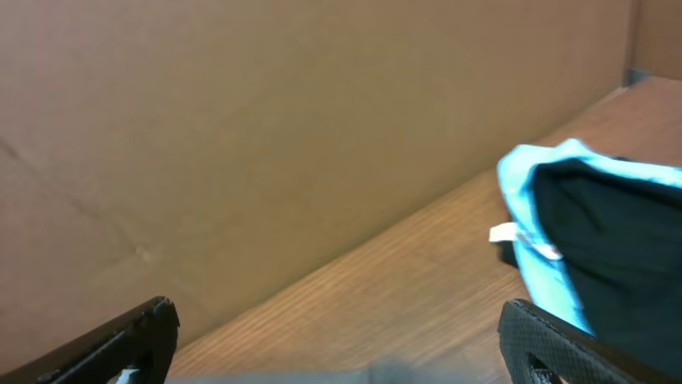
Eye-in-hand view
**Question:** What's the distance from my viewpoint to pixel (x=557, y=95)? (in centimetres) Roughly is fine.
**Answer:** 47

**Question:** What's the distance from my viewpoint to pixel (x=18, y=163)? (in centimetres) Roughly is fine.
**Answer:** 27

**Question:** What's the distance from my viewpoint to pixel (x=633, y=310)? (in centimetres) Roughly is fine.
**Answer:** 25

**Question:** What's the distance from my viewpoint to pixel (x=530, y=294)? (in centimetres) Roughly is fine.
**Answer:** 32

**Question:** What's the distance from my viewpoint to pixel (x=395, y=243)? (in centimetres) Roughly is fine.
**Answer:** 43

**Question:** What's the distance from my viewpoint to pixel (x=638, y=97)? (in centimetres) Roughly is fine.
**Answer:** 45

